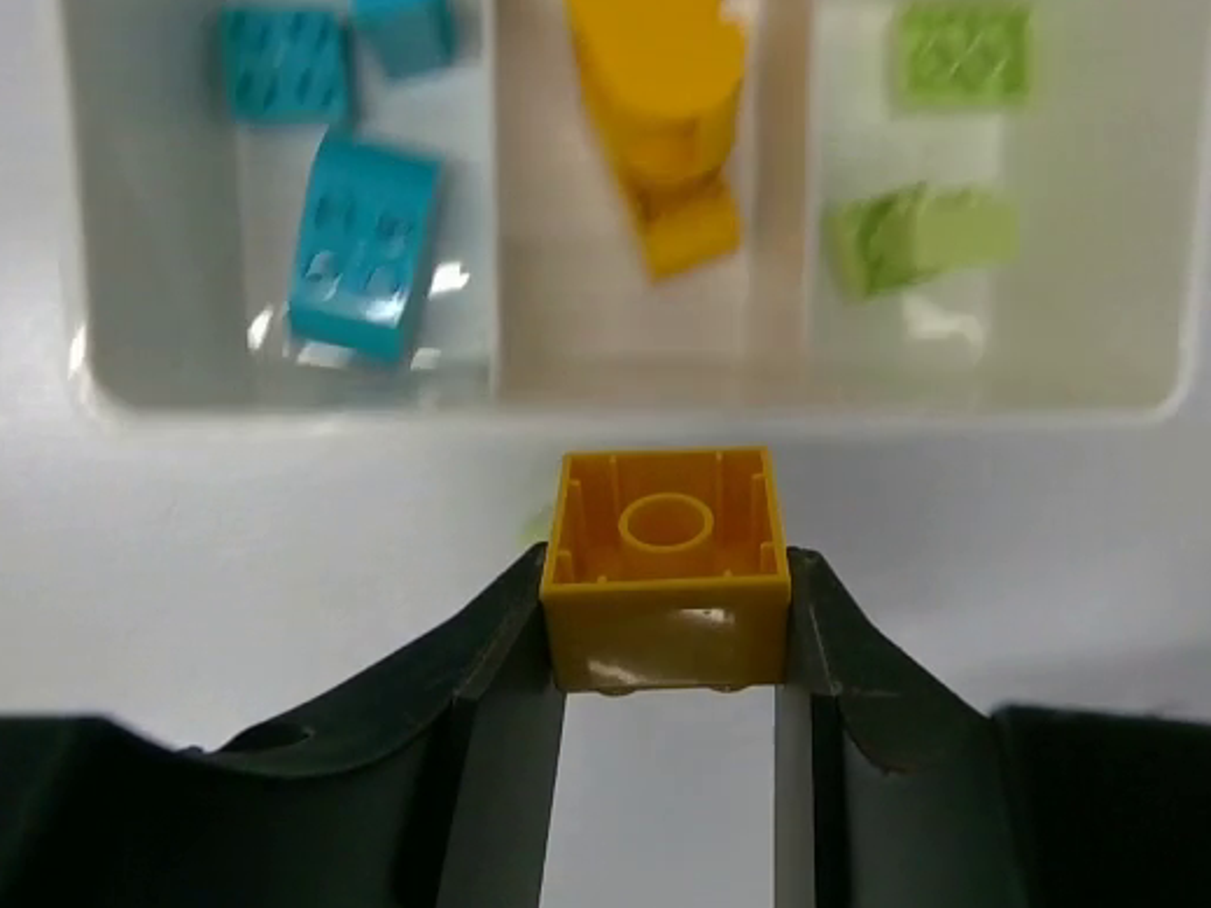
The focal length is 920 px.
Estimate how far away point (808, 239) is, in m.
0.25
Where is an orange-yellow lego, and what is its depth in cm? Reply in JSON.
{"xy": [663, 577], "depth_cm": 13.0}
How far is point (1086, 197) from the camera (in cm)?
28.9
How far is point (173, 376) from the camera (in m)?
0.23
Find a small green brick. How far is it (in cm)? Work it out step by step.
Position in the image: (960, 50)
Edges: (963, 3), (963, 106)
Size in the image = 106 - 3 = 103 px
Real size ≈ 3.2 cm
Depth = focal length · real size / size in the image = 920 · 3.2 / 103 = 28.6 cm
